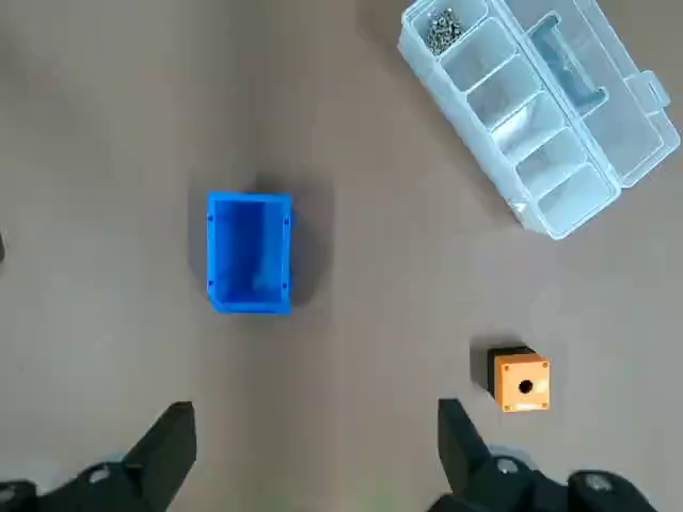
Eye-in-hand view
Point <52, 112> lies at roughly 60.9 cm from the camera.
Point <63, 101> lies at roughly 60.8 cm from the camera.
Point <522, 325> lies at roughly 66.4 cm from the camera.
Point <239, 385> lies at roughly 67.4 cm from the camera.
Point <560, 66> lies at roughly 54.2 cm from the camera.
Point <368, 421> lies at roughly 68.6 cm from the camera.
